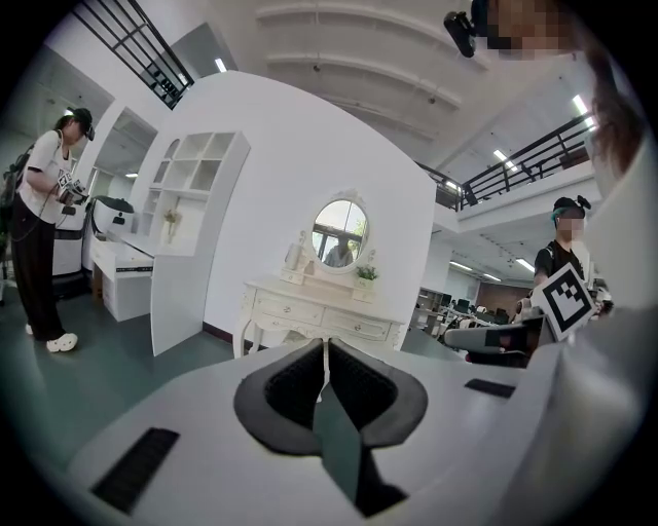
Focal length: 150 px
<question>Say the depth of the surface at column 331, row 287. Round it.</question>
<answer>4 feet</answer>
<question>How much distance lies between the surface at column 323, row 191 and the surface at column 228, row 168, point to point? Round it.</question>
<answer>3 feet</answer>
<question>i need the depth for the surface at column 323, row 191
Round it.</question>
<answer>4 feet</answer>
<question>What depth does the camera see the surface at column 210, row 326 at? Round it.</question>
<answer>4 feet</answer>
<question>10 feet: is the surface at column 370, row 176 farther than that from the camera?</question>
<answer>No</answer>
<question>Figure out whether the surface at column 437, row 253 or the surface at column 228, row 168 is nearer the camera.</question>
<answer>The surface at column 228, row 168</answer>
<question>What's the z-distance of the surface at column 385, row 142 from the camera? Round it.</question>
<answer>4 feet</answer>
